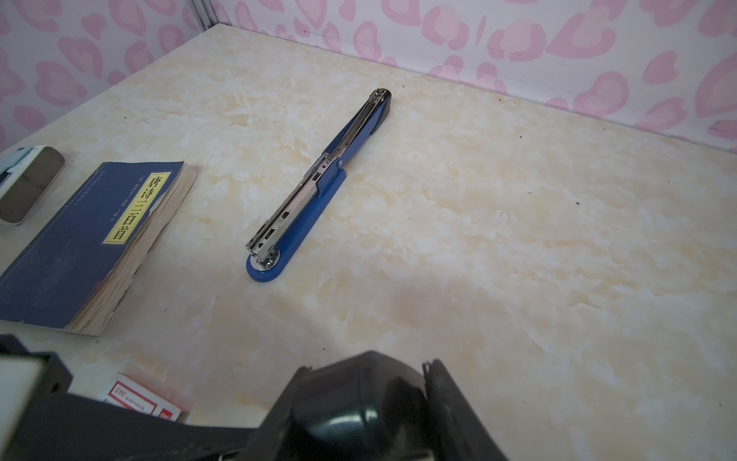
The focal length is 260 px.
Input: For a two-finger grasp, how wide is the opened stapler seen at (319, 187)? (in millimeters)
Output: Around 39 mm, I'd say.
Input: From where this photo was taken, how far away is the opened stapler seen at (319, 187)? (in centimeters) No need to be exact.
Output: The camera is 28 cm from the opened stapler seen at (319, 187).
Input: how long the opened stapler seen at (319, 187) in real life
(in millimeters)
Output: About 284 mm.
